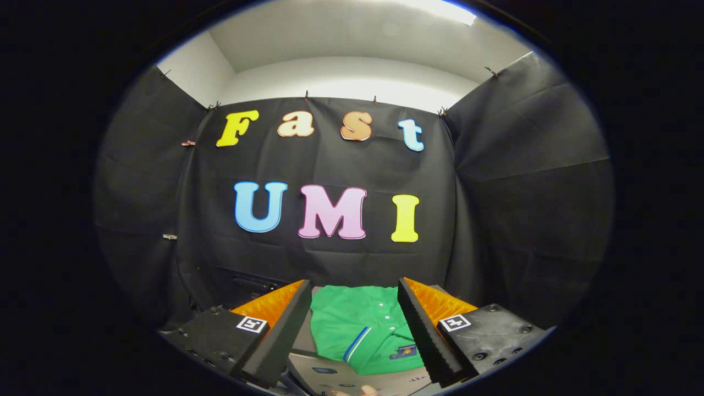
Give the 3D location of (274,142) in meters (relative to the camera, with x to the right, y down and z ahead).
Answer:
(-0.484, -0.424, 0.918)

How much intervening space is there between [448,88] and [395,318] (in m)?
1.967

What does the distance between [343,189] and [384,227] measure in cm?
31.9

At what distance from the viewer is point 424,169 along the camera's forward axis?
101.7cm

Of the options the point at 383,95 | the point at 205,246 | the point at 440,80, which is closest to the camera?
the point at 205,246

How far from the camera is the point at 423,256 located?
0.937 metres

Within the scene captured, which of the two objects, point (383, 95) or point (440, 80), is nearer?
point (383, 95)

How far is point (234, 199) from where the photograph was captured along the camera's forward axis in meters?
0.831

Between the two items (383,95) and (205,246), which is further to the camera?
(383,95)

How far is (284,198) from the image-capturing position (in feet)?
2.906

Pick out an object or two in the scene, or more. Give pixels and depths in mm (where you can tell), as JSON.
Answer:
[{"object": "square black-and-white marker tag", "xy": [252, 324]}, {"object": "green shirt", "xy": [357, 330], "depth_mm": 231}]

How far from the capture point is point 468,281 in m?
0.756

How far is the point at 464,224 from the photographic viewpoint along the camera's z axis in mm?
886

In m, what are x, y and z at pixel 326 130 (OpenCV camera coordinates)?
(-0.179, -0.516, 0.983)

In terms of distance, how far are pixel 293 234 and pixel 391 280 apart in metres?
0.597

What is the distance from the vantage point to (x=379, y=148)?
101.0 cm

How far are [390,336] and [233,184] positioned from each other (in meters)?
1.050

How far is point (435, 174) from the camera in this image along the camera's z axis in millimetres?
1005
